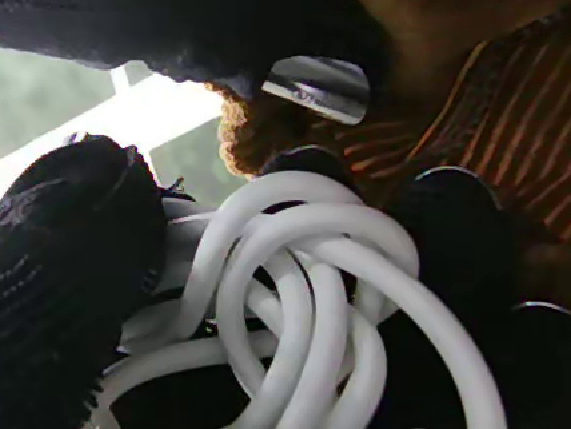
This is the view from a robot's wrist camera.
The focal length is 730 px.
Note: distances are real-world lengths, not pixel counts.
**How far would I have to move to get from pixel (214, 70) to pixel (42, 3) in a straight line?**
2.7 cm

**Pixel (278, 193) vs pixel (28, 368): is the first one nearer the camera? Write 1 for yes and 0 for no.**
0

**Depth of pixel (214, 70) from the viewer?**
11.0 cm

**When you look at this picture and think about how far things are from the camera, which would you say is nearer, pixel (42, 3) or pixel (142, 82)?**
Pixel (42, 3)

